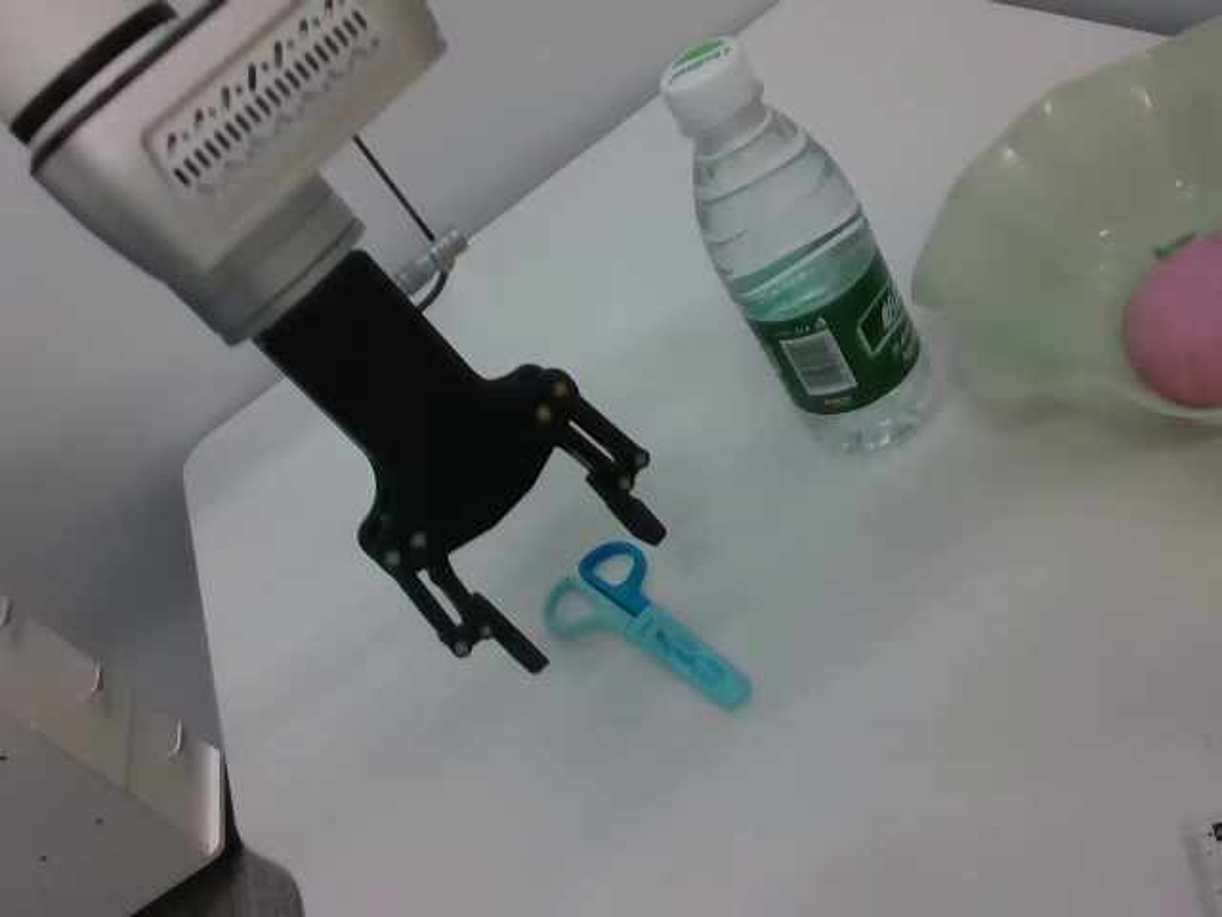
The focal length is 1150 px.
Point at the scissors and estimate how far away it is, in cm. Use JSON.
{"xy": [621, 610], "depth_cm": 49.0}
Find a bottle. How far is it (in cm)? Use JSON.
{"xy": [791, 247], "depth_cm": 42.7}
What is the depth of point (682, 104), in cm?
40.4
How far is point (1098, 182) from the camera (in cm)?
49.2
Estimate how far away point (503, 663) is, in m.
0.514
